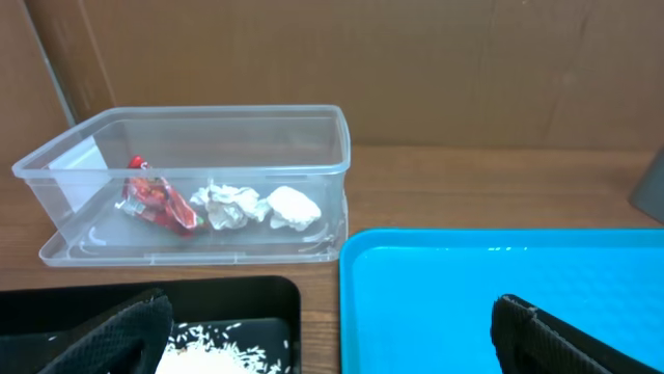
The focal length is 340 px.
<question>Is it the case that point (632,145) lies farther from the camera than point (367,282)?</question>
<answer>Yes.</answer>
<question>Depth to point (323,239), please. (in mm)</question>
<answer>370 millimetres.</answer>
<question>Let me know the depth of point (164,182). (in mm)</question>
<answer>313 millimetres.</answer>
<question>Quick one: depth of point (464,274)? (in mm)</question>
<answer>332 millimetres.</answer>
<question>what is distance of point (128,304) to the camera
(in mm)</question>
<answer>79 millimetres.</answer>
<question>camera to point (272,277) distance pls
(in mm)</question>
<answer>275 millimetres.</answer>
